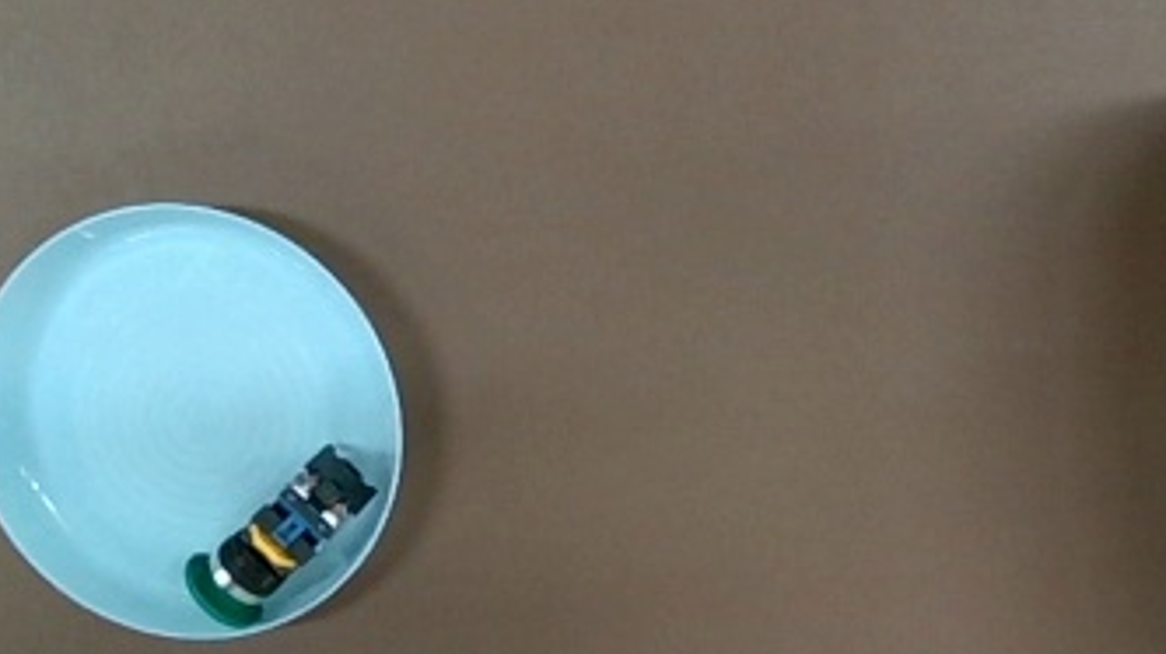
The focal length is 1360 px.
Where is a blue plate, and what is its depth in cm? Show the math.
Location: (169, 354)
Endpoints: (183, 208), (183, 638)
Size in the image = 638 − 208 = 430 px
Physical size ≈ 18.3 cm
Depth = focal length × physical size / size in the image = 1360 × 18.3 / 430 = 57.9 cm
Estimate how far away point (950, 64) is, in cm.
53.8
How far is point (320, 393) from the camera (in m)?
0.57
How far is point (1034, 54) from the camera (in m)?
0.54
